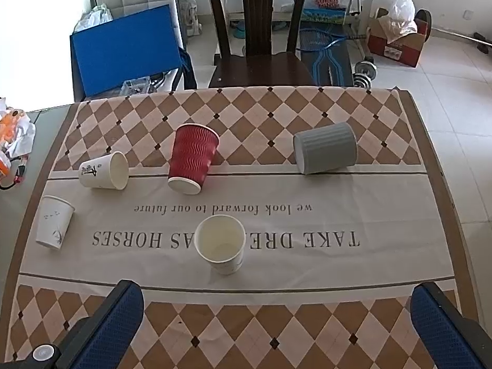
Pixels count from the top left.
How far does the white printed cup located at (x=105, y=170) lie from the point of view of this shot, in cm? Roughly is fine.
54cm.
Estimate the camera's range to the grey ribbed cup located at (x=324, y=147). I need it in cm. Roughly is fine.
56cm.
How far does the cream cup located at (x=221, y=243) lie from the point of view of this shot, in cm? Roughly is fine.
48cm.
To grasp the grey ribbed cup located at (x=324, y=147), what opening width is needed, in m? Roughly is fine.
0.11m.
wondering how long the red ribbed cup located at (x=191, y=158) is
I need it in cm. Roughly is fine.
13cm.
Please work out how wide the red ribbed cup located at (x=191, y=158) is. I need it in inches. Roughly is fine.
3in.
